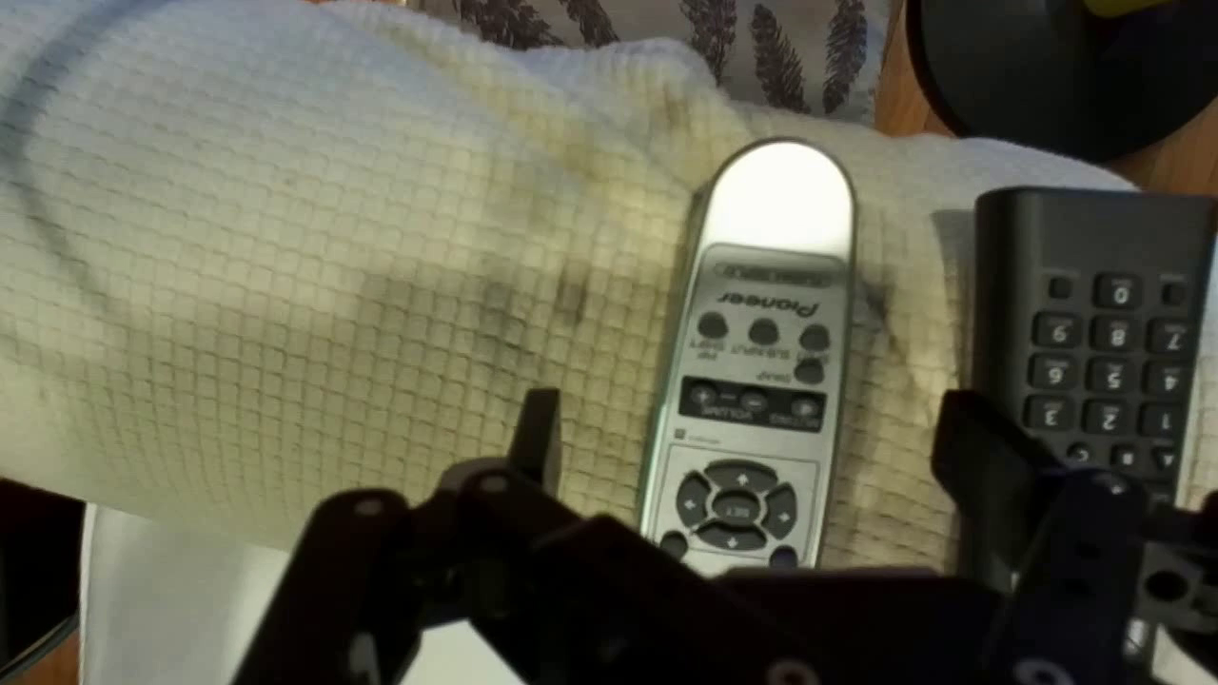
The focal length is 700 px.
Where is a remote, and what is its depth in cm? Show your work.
Location: (737, 472)
Endpoints: (668, 343), (843, 374)
Apparent size = √((843 − 668)² + (374 − 343)²) = 178 px
True size ≈ 4.3 cm
Depth = focal length × true size ÷ apparent size = 700 × 4.3 ÷ 178 = 16.9 cm
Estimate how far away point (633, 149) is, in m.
0.198
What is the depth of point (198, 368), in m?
0.203
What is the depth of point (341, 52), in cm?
21.1
